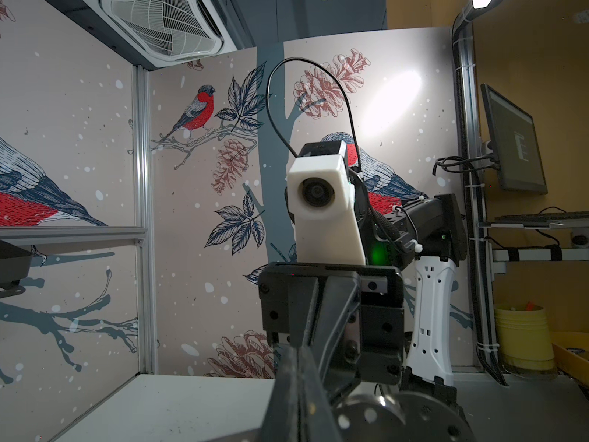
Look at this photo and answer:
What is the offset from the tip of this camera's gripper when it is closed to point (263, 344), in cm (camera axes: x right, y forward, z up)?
(-9.6, 68.5, -31.0)

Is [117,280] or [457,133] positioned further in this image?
[117,280]

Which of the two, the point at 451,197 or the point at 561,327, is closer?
the point at 451,197

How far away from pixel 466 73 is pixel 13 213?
113.5 centimetres

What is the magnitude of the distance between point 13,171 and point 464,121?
3.567ft

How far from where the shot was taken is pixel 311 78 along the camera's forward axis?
2.422 ft

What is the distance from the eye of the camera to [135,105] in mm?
827

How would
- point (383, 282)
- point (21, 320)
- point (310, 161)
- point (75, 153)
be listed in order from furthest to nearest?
point (75, 153)
point (21, 320)
point (383, 282)
point (310, 161)

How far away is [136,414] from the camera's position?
0.603 metres

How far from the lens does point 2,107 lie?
20.00 inches

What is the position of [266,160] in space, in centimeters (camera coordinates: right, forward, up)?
(-8.6, 76.6, 17.6)

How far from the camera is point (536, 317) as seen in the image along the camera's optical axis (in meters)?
0.625

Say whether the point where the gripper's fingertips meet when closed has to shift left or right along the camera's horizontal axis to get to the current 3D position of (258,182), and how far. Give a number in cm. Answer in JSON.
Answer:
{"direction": "left", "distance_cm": 11.2}

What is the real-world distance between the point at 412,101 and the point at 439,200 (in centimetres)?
41.2

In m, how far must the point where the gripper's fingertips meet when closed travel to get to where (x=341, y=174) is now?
0.089

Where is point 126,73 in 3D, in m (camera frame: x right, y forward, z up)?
(-0.553, 0.808, 0.453)

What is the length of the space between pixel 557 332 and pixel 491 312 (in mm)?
219

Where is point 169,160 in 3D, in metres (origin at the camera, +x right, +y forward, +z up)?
(-0.417, 0.828, 0.189)

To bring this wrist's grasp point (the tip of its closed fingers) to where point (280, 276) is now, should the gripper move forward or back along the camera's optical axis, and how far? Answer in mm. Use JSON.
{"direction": "forward", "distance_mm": 81}

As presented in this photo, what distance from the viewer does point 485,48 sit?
73.4cm

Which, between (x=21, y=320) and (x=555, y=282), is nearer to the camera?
(x=21, y=320)

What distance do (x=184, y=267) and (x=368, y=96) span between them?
30.03 inches

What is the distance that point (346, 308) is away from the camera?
144mm

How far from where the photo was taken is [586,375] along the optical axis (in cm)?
58.2

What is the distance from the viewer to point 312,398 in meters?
0.070

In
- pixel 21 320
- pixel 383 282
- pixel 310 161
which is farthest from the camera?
pixel 21 320

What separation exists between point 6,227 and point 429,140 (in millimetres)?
999
